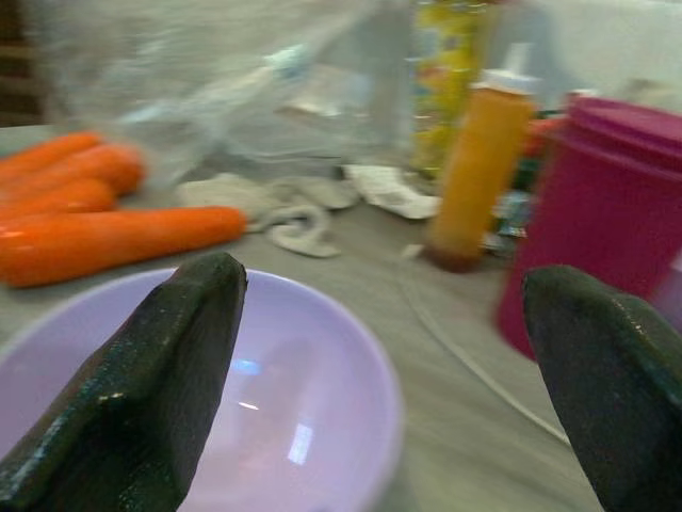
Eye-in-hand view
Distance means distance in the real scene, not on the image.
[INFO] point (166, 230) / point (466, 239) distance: 24 centimetres
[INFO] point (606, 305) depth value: 7 centimetres
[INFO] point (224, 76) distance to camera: 41 centimetres
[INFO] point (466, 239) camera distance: 37 centimetres
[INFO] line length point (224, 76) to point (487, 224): 28 centimetres
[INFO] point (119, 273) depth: 29 centimetres
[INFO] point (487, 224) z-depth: 36 centimetres
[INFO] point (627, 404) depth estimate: 7 centimetres
